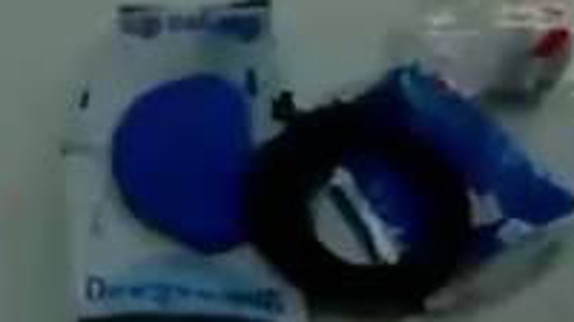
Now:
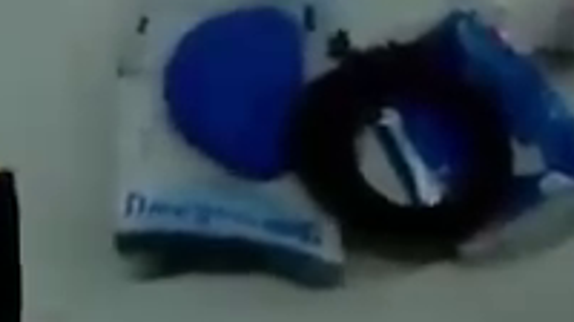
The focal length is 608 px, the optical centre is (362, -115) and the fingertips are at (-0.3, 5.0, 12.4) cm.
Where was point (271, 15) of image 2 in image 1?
[213, 82]
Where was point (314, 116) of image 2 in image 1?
[265, 182]
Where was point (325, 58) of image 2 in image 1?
[272, 123]
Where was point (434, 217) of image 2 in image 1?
[396, 274]
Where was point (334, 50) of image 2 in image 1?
[279, 113]
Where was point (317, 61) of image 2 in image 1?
[263, 126]
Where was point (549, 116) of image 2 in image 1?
[502, 162]
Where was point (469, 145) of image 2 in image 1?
[424, 199]
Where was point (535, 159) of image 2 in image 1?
[492, 208]
